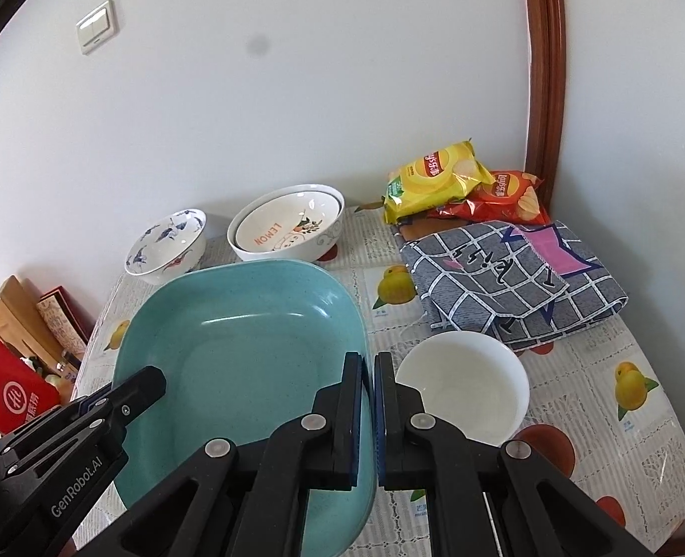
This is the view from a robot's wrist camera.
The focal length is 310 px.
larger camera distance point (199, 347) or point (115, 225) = Point (115, 225).
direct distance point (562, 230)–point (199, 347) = 483 millimeters.
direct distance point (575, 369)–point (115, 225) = 864 millimeters.
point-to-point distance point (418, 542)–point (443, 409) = 140 millimeters.
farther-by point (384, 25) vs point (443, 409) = 101 millimeters.
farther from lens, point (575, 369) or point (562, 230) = Point (562, 230).
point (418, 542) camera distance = 191 millimeters.
